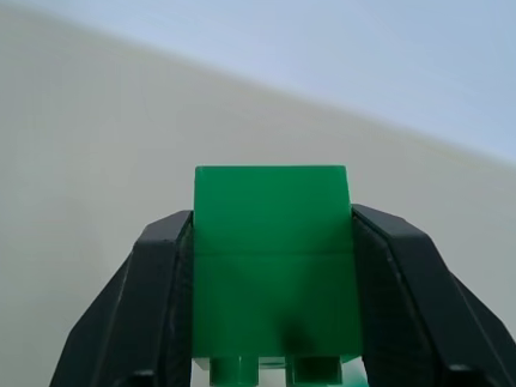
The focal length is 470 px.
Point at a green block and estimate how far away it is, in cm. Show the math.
Location: (274, 277)
Opposite edges: (277, 167), (277, 357)
Size in the image = 357 − 167 = 190 px
Real size ≈ 3.8 cm
Depth = focal length × real size / size in the image = 470 × 3.8 / 190 = 9.4 cm
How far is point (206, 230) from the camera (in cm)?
9.3
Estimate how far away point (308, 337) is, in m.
0.09
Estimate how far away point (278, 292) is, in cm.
8.8
